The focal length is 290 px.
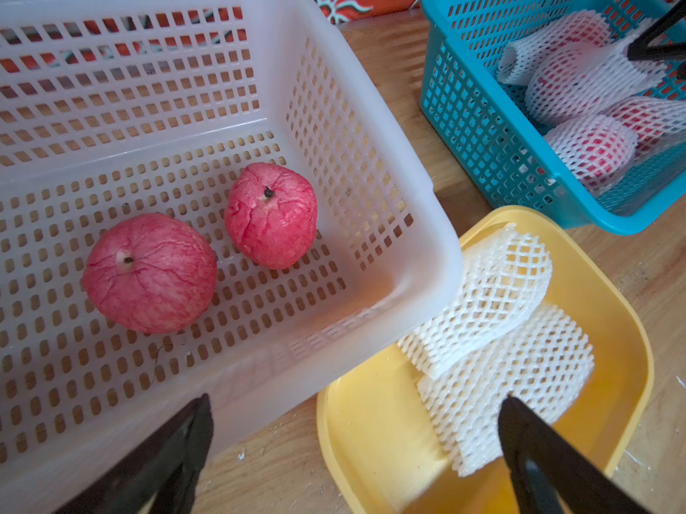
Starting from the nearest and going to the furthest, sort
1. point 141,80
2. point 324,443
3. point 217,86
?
point 324,443, point 141,80, point 217,86

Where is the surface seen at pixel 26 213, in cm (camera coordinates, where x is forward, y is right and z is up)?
(22.9, -23.9, 3.1)

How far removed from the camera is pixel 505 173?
268 millimetres

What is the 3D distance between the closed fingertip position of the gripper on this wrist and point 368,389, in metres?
0.141

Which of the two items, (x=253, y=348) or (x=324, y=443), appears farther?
(x=253, y=348)

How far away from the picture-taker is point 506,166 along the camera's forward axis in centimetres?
26.5

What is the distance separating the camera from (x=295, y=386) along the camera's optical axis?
0.421 feet

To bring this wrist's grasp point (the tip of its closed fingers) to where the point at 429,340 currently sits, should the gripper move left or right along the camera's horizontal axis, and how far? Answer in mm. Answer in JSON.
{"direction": "right", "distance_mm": 58}

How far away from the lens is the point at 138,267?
168mm

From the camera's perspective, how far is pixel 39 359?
20.2cm

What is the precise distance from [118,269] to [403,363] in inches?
8.06

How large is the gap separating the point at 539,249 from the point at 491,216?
1.78 inches

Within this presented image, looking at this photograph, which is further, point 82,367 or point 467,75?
point 467,75

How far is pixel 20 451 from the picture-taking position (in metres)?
0.187

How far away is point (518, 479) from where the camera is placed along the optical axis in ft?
0.275

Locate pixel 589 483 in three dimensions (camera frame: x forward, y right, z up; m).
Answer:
(0.061, 0.054, -0.046)

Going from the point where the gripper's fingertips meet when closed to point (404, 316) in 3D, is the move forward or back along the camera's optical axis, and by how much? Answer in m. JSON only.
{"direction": "forward", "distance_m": 0.050}

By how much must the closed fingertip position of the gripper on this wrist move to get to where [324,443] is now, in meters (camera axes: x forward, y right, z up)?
(0.060, -0.014, -0.045)

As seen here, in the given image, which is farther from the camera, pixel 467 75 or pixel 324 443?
pixel 467 75

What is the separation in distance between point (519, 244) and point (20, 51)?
1.187 ft

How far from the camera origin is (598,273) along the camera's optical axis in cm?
22.5

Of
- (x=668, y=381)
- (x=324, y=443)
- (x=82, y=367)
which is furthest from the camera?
(x=668, y=381)

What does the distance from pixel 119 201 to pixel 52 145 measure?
0.058 metres

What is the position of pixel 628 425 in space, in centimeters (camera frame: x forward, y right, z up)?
(18.6, 19.1, -10.5)

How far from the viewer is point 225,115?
27.4 cm

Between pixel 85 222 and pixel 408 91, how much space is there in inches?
13.92

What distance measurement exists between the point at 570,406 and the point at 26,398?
0.371 meters
